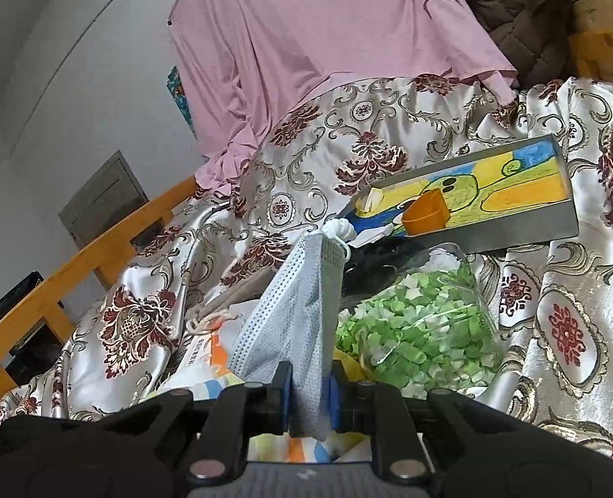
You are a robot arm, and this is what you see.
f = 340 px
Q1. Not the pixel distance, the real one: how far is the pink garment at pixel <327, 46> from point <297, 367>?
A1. I get 44.6 in.

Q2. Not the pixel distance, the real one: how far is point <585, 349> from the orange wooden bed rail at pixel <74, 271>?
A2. I get 33.3 in.

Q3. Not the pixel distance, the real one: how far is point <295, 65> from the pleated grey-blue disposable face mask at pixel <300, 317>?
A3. I get 46.1 in.

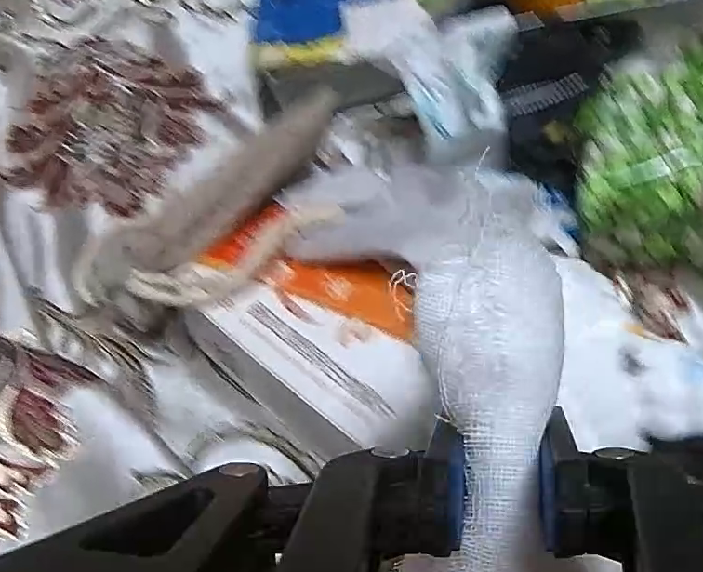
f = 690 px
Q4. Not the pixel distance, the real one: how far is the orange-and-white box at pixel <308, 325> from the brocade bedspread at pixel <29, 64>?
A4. I get 13.8 in.

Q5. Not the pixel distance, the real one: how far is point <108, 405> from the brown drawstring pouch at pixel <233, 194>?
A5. I get 4.2 in.

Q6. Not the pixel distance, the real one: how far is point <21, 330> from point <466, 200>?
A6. I get 8.6 in.

